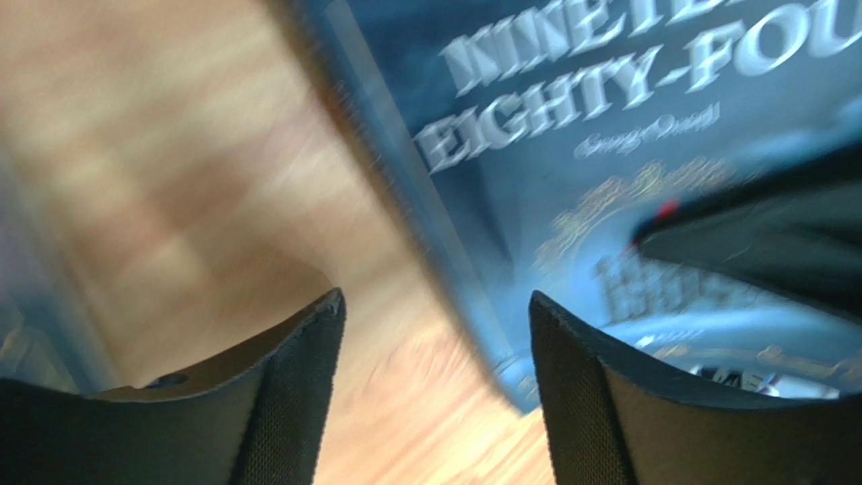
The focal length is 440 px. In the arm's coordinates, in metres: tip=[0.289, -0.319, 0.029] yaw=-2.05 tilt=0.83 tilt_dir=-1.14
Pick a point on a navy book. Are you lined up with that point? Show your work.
Navy book: pixel (557, 115)
Going straight down, the gripper lands at: (404, 284)
Error right in the picture ≈ 0.037 m
Error up in the picture ≈ 0.062 m
Picture right, in the arm's axes = (cos(yaw), sin(yaw)) = (cos(-2.05), sin(-2.05)) = (-0.461, -0.887)
Picture up, in the arm's axes = (-sin(yaw), cos(yaw)) = (0.887, -0.461)
Move = error right · picture right + error up · picture up = 0.037 · (-0.461, -0.887) + 0.062 · (0.887, -0.461) = (0.038, -0.061) m
Target = tip + move = (0.289, -0.319) + (0.038, -0.061) = (0.327, -0.380) m
Distance to move = √(0.038² + (-0.061)²) = 0.072 m
Lined up (within 0.02 m)? 0.072 ≥ 0.02, so no
